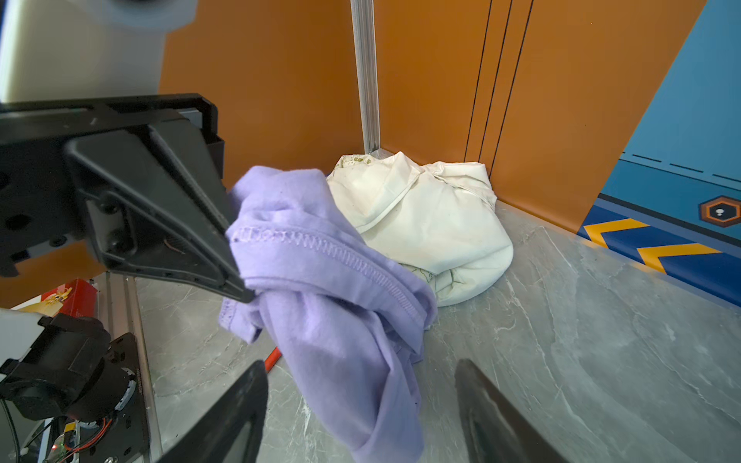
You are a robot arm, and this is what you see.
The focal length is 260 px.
Looking through the wrist camera, the vertical separation between the gripper's forward line and the lilac cloth at <345, 311> is 0.4 centimetres up.
To be in line with the lilac cloth at <345, 311>, the fingertips should slide 0.6 centimetres left.
In the gripper's forward direction, the gap from the tips to the lilac cloth at <345, 311> measures 2.4 centimetres.
